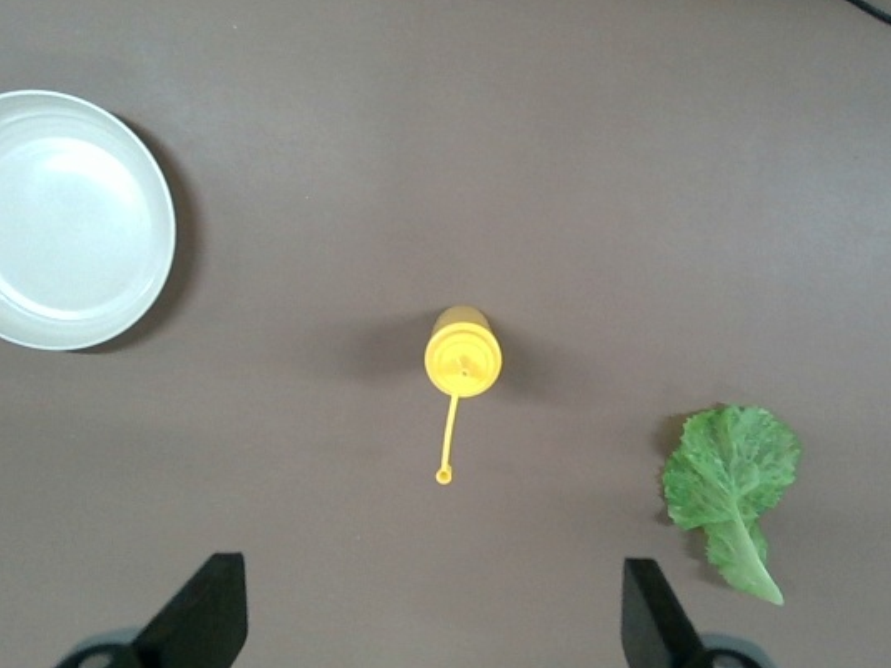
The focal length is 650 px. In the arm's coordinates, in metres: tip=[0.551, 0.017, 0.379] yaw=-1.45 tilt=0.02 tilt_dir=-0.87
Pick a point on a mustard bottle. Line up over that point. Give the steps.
Mustard bottle: at (463, 353)
Spot straight below the gripper: (455, 394)
Error right in the picture ≈ 0.005 m
Error up in the picture ≈ 0.026 m
Picture right, in the arm's axes = (cos(yaw), sin(yaw)) = (cos(-1.45), sin(-1.45)) = (0.121, -0.993)
Picture up, in the arm's axes = (-sin(yaw), cos(yaw)) = (0.993, 0.121)
Move = error right × picture right + error up × picture up = 0.005 × (0.121, -0.993) + 0.026 × (0.993, 0.121) = (0.026, -0.002) m
Goal = tip + move = (0.551, 0.017) + (0.026, -0.002) = (0.577, 0.015) m
Distance to move = √(0.026² + (-0.002)²) = 0.026 m
Lined up before the move (within 0.02 m)? 0.026 ≥ 0.02, so no
